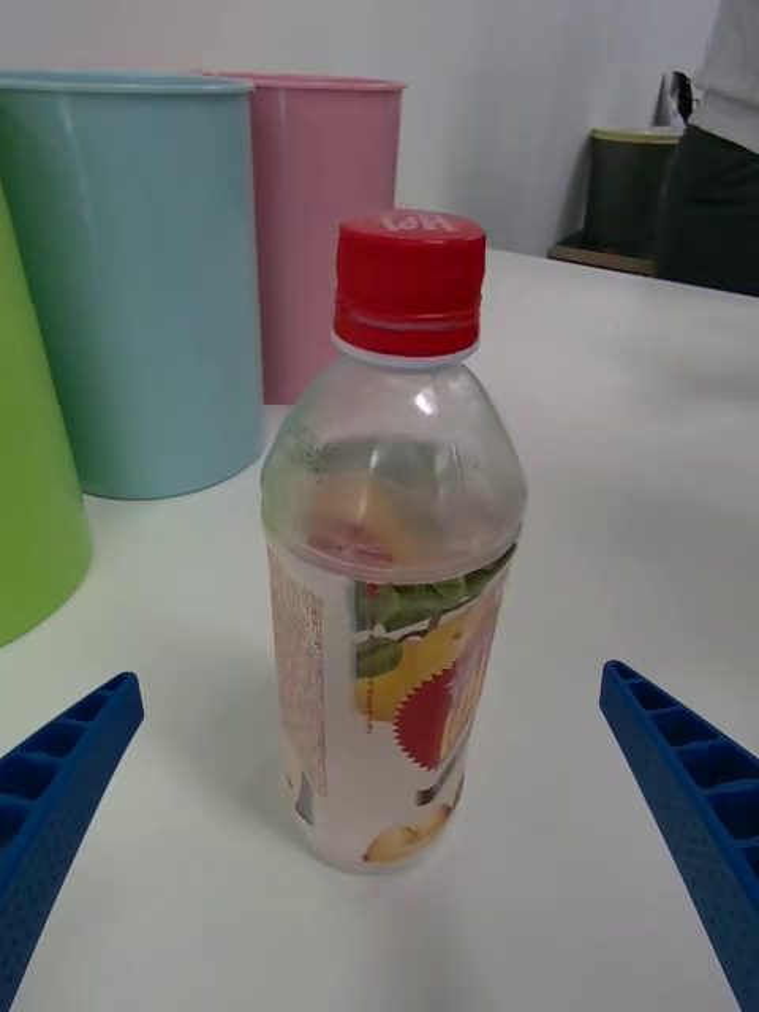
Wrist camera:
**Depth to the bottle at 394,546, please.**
134 mm

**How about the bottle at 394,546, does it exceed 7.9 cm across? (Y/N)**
N

